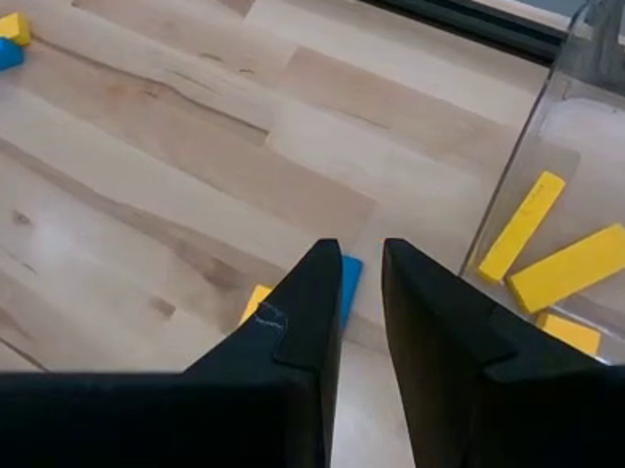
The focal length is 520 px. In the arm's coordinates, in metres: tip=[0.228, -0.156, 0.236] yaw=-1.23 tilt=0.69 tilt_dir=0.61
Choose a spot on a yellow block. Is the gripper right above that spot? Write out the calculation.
Yellow block: pixel (550, 186)
Where the gripper would land: (420, 313)
Gap right in the picture ~ 0.084 m
Gap up in the picture ~ 0.076 m
Picture right, in the arm's axes = (cos(yaw), sin(yaw)) = (cos(-1.23), sin(-1.23)) = (0.334, -0.942)
Picture up, in the arm's axes = (-sin(yaw), cos(yaw)) = (0.942, 0.334)
Move = gap right * picture right + gap up * picture up = 0.084 * (0.334, -0.942) + 0.076 * (0.942, 0.334) = (0.100, -0.054) m
Goal = tip + move = (0.228, -0.156) + (0.100, -0.054) = (0.328, -0.210) m
Distance to move = sqrt(0.100**2 + (-0.054)**2) = 0.114 m
Lined up (within 0.02 m)? 0.114 >= 0.02, so no
